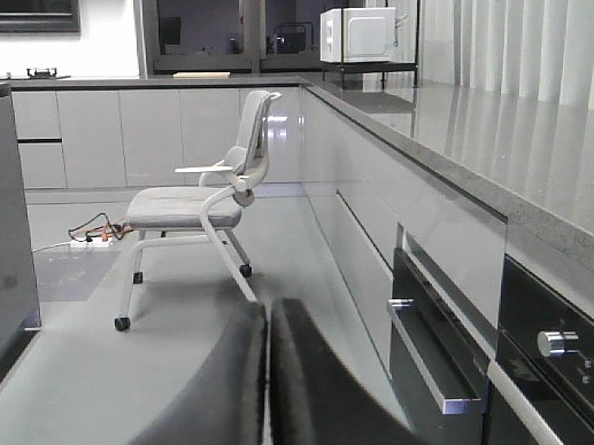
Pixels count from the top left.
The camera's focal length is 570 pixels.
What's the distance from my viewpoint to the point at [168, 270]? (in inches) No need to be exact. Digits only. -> 106
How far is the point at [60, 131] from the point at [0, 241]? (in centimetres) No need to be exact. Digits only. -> 215
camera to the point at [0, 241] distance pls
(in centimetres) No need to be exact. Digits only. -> 181
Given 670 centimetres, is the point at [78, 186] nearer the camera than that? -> yes
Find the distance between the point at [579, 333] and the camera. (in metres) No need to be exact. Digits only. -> 0.69
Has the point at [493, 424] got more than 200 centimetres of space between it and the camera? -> no
